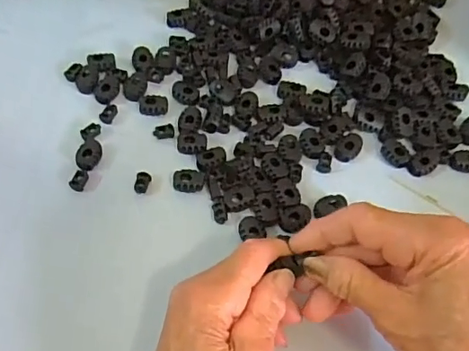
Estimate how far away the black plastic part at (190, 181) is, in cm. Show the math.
Edge pixels: (172, 181), (204, 181)
True span: about 2.2 cm
Apparent span = 204 - 172 = 32 px
Focal length: about 510 px
Distance = focal length * true span / apparent span = 510 * 2.2 / 32 = 35.1 cm
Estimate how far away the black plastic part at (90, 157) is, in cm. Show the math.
Edge pixels: (89, 139), (89, 171)
True span: about 2.2 cm
Apparent span = 171 - 139 = 32 px
Distance = focal length * true span / apparent span = 510 * 2.2 / 32 = 35.1 cm
